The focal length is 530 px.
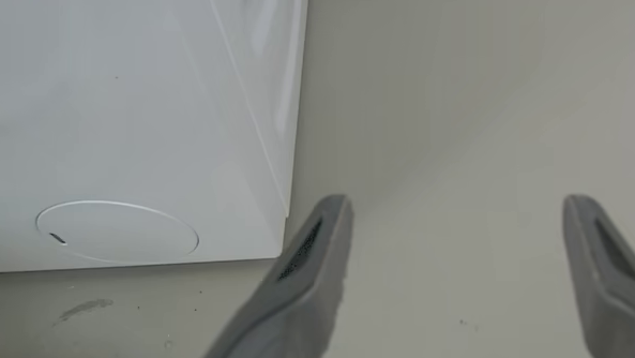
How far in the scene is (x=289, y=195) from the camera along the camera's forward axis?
1.837ft

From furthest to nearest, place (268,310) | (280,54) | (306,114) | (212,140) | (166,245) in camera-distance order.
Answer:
(306,114) > (280,54) > (166,245) > (212,140) > (268,310)

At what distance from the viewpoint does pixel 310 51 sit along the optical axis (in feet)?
2.332

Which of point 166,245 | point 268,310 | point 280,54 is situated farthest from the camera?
point 280,54

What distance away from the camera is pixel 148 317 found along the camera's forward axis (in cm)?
52.3

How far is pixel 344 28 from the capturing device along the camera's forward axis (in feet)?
2.382

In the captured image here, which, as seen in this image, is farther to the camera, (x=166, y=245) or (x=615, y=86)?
(x=615, y=86)

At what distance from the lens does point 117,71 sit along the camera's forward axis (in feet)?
1.028

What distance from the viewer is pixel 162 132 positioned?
35.7 cm

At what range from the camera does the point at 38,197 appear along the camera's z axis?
42.5cm

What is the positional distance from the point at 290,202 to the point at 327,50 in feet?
0.768

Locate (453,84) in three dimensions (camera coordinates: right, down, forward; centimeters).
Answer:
(16.6, -11.9, 64.0)

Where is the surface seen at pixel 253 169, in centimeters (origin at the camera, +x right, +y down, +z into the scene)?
(-4.6, -0.7, 42.6)

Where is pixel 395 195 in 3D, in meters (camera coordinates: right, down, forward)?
(0.082, 0.017, 0.559)

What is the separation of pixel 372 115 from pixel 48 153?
34.5 centimetres

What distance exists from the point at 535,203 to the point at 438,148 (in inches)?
4.97

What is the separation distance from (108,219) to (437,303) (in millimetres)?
279

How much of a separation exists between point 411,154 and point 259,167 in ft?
0.671

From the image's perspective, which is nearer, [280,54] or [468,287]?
[468,287]

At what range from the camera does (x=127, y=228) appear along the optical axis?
460 millimetres

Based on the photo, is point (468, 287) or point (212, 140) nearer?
point (212, 140)

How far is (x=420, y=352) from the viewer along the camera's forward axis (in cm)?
46.1

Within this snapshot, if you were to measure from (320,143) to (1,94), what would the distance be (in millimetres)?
332
